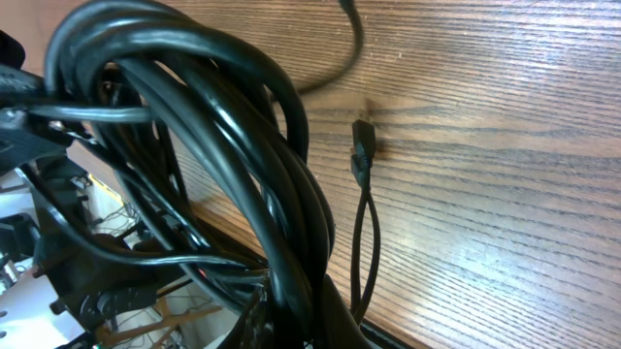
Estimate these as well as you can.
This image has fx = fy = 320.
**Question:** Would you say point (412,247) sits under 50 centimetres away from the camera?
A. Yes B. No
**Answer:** A. Yes

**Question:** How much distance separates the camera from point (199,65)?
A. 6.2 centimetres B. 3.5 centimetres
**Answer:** A. 6.2 centimetres

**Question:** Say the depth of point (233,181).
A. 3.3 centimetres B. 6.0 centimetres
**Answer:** B. 6.0 centimetres

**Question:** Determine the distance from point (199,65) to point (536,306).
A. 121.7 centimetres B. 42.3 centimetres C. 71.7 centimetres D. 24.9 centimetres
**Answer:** D. 24.9 centimetres

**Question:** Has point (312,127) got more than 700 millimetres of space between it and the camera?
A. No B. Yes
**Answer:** A. No

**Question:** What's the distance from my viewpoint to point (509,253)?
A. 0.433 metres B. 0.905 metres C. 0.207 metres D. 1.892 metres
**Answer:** C. 0.207 metres

